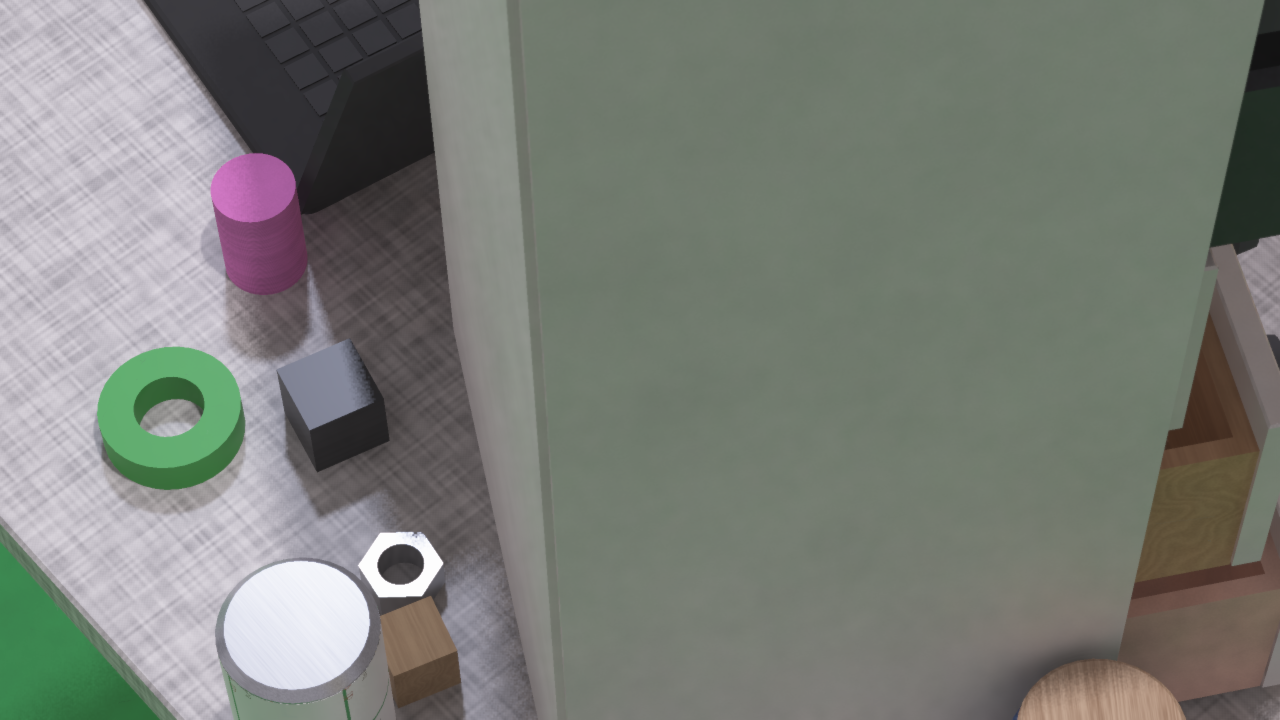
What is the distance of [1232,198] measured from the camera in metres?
1.142

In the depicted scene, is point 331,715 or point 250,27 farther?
point 250,27

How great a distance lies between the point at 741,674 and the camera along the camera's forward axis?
1.324 metres

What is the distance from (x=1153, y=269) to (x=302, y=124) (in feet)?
1.959

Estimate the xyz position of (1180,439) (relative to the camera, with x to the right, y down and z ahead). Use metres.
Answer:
(0.218, 0.032, 1.373)

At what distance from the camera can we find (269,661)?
1349 millimetres

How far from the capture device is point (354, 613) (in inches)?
53.54

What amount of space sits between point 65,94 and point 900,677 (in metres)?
0.550

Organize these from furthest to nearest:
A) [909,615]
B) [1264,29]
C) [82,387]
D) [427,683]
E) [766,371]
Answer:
[82,387] > [427,683] > [909,615] > [766,371] > [1264,29]

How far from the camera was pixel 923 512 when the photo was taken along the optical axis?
4.092ft

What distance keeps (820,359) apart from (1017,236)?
0.083 m

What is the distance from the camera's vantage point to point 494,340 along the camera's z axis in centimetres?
129.2

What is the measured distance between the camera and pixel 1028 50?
102.5 cm

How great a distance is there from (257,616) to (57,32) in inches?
17.11

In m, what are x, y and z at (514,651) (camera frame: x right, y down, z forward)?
(-0.055, 0.127, 1.488)

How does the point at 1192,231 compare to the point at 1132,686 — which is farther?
the point at 1132,686

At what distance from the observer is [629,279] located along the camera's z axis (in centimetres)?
108.2

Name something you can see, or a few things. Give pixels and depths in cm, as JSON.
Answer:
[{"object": "block", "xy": [419, 652], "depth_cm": 145.5}]
